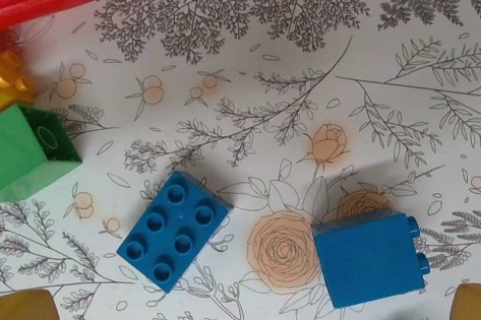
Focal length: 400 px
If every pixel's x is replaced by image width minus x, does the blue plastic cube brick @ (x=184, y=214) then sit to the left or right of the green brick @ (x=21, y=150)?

left

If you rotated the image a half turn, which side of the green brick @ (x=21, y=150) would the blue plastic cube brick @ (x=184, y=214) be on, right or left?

left

